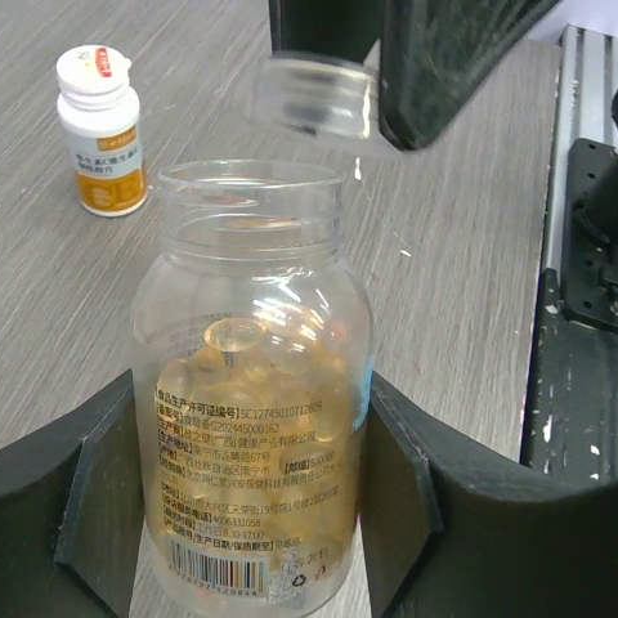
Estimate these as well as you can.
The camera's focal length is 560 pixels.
For my lab report, what is the width of the pill bottle at (98, 99)? [cm] Roughly is fine.
I'd estimate 5 cm.

What's the real length of the pill bottle at (98, 99), longest dimension? [cm] Roughly is fine.
My estimate is 11 cm.

What depth does the camera see the pill bottle at (98, 99) at? [cm] Roughly is fine.
The camera is 32 cm from the pill bottle at (98, 99).

